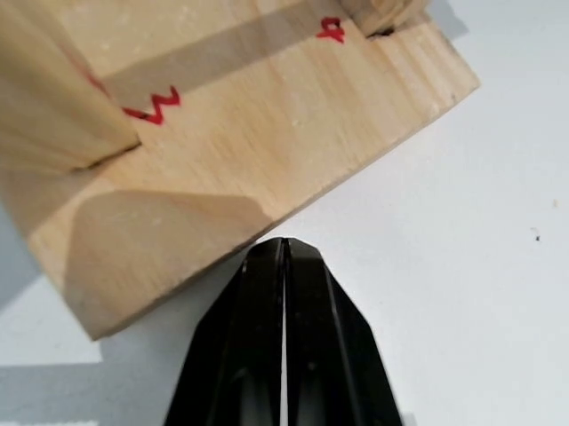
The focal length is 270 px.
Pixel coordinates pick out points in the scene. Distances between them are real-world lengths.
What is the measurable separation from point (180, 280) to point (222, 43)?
0.280 ft

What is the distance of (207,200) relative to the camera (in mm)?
85

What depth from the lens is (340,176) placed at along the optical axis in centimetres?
10.0

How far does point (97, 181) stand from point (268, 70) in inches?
2.74

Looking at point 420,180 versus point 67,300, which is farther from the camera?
point 420,180

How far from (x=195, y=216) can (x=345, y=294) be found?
5.0 cm

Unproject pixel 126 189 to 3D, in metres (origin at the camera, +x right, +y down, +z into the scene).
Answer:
(-0.046, -0.012, 0.079)

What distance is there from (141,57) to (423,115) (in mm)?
109

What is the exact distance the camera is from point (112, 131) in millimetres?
68

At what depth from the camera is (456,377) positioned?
109 millimetres

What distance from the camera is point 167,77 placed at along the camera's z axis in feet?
0.300

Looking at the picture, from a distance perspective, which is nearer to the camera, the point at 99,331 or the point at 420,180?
the point at 99,331

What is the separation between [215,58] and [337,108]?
0.048m

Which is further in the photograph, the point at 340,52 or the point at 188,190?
the point at 340,52

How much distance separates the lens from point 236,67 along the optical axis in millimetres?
97

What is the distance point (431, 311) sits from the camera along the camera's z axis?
11.2 cm

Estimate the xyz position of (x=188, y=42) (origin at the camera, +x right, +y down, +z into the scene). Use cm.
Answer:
(-3.4, -6.6, 9.5)

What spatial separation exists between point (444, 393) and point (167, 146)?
138 mm

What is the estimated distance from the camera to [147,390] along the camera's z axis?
8.7 cm

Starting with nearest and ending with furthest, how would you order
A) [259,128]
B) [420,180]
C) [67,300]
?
[67,300] → [259,128] → [420,180]

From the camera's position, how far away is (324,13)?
111mm

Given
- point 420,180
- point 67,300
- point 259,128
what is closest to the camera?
point 67,300

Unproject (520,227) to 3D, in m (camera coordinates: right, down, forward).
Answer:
(0.111, -0.001, 0.127)
